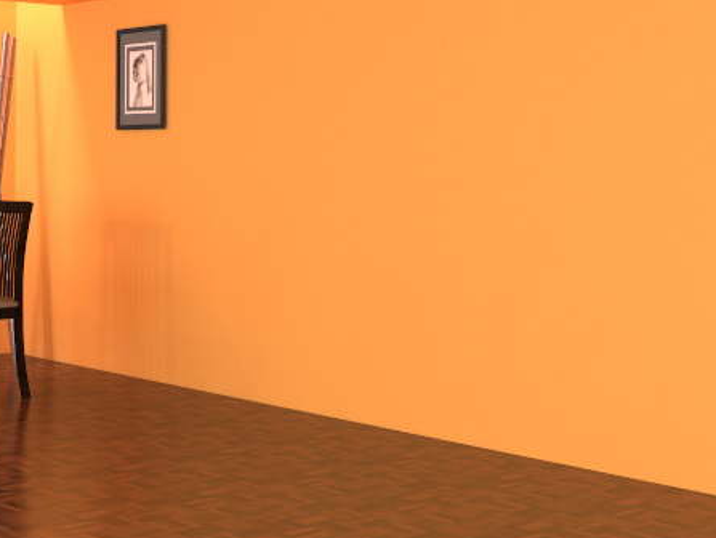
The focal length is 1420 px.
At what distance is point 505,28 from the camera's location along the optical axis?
476 centimetres

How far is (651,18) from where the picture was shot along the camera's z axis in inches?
172

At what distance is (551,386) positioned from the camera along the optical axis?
4.71 m

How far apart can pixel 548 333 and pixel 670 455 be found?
1.81 ft

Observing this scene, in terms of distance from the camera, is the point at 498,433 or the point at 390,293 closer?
the point at 498,433

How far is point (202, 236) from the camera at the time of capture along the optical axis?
5.96 metres

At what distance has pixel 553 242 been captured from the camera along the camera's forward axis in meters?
4.67

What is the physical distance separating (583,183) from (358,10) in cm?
119

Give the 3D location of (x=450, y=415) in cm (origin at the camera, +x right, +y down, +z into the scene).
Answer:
(32, 50, 502)

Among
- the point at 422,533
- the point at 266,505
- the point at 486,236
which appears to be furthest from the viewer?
the point at 486,236

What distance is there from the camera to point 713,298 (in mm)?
4272

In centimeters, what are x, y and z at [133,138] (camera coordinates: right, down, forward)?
(-100, -58, 628)

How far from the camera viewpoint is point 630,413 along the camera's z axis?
4501mm

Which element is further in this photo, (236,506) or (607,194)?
(607,194)

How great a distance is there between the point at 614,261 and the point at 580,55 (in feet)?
2.17

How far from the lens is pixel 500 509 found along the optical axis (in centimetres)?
406

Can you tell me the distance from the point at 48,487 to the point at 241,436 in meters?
0.98

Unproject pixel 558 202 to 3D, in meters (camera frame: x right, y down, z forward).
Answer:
(0.64, -0.22, 4.65)

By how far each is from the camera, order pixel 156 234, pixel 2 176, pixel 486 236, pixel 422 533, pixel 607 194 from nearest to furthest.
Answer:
pixel 422 533, pixel 607 194, pixel 486 236, pixel 156 234, pixel 2 176

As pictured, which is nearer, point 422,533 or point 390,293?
point 422,533

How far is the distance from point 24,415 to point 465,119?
200cm

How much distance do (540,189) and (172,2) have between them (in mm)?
2133

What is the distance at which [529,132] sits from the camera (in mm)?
4711
